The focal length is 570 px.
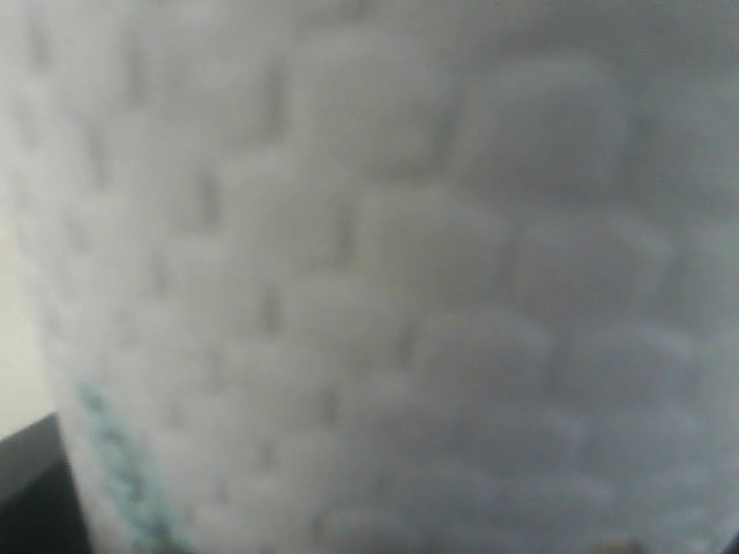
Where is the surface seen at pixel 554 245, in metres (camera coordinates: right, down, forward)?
(0.014, 0.000, 0.042)

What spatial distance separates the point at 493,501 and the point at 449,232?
0.024 metres

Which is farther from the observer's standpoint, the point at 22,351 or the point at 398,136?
the point at 22,351

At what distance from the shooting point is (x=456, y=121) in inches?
1.54

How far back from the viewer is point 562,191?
0.134 feet

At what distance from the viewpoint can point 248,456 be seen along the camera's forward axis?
4.8 centimetres

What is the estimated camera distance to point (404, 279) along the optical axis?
0.043m

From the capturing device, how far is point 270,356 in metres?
0.045

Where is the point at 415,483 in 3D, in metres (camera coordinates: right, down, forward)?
(0.004, 0.019, 0.048)

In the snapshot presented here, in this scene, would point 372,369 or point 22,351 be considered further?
point 22,351

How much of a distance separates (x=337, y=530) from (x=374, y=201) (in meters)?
0.029

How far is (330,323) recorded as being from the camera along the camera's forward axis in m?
0.044

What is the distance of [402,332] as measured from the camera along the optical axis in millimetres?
44

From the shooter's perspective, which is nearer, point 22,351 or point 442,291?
point 442,291

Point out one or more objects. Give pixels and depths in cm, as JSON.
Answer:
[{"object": "embossed paper", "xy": [380, 267], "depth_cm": 4.2}]

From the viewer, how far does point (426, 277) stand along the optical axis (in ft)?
0.140

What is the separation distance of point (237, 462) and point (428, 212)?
2.7cm
